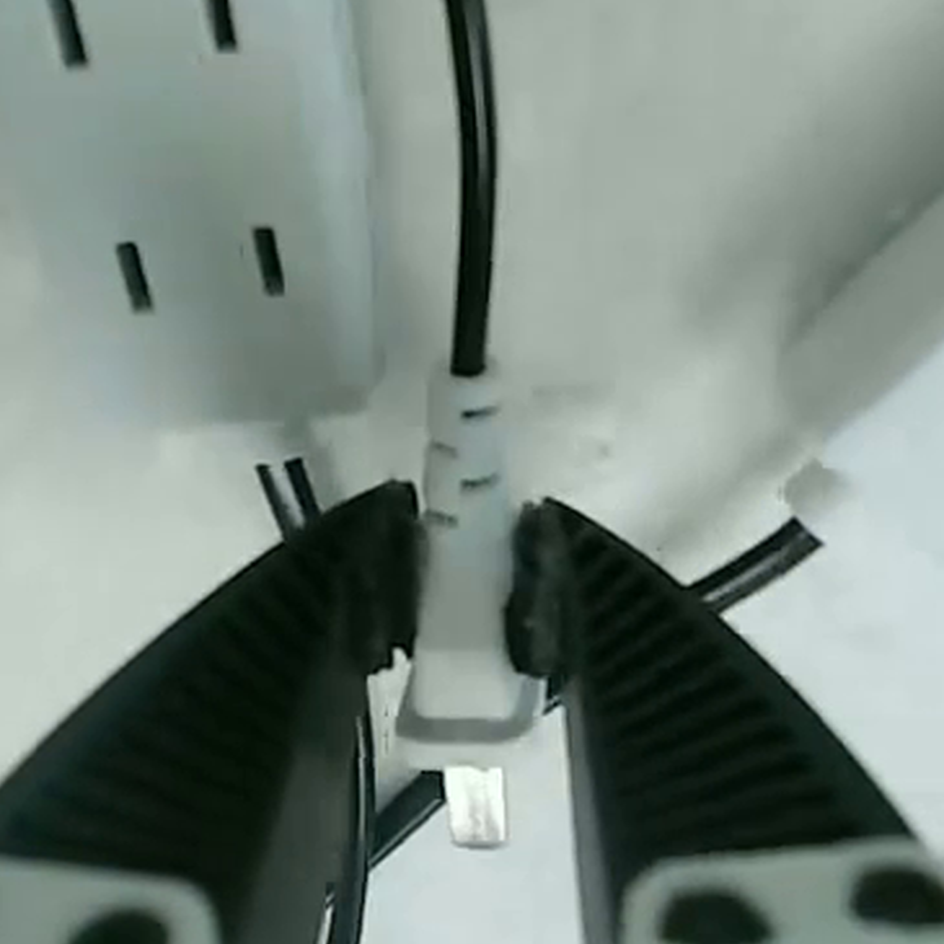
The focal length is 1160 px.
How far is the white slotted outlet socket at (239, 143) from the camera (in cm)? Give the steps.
Physical span ≈ 3.2 cm
Opposite edges: (11, 176), (362, 126)
Apparent span = √((362 − 11)² + (176 − 126)²) = 355 px
Depth = focal length × physical span / apparent span = 1160 × 3.2 / 355 = 10.5 cm
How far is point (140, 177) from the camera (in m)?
0.10
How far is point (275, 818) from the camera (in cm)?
8.7
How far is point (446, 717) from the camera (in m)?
0.12
